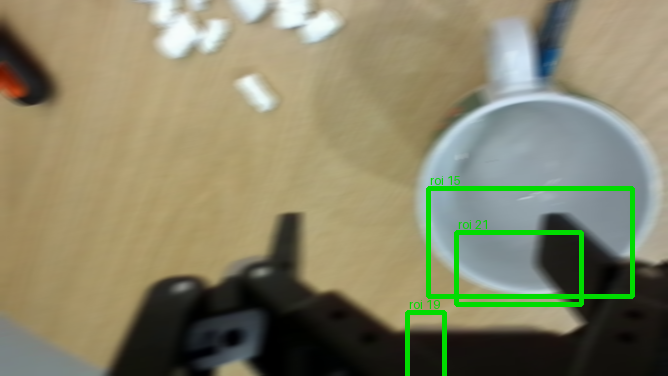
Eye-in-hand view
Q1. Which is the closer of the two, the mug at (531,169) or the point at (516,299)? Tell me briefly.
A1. That's the mug at (531,169).

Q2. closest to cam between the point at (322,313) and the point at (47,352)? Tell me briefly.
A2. The closer one is the point at (322,313).

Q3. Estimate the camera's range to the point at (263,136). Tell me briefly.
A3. Close to 361 millimeters.

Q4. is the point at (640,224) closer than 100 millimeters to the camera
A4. No

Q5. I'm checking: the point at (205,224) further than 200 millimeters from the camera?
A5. Yes

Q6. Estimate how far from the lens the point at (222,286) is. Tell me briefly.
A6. The camera is 118 millimeters from the point at (222,286).

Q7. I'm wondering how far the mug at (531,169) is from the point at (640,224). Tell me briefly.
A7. Best guess: 92 millimeters.

